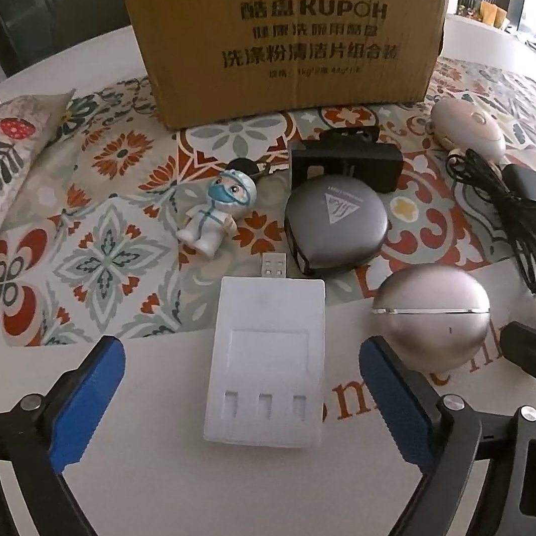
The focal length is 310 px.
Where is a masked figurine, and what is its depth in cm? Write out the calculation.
Position in the image: (220, 209)
Endpoints: (189, 248), (248, 175)
Span in pixels = sqrt((248 - 189)**2 + (248 - 175)**2) = 94 px
True span ~ 5.0 cm
Depth = focal length * true span / span in pixels = 310 * 5.0 / 94 = 16.5 cm
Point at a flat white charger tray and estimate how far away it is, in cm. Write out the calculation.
Position in the image: (264, 367)
Endpoints: (212, 357), (324, 366)
Span in pixels = sqrt((324 - 212)**2 + (366 - 357)**2) = 112 px
True span ~ 4.7 cm
Depth = focal length * true span / span in pixels = 310 * 4.7 / 112 = 13.0 cm
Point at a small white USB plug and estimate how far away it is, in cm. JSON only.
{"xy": [274, 264], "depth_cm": 16.2}
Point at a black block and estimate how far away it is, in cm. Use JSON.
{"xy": [347, 160], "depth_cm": 16.4}
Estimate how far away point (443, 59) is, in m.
0.288
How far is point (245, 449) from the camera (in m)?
0.119
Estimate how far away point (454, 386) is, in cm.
11.8
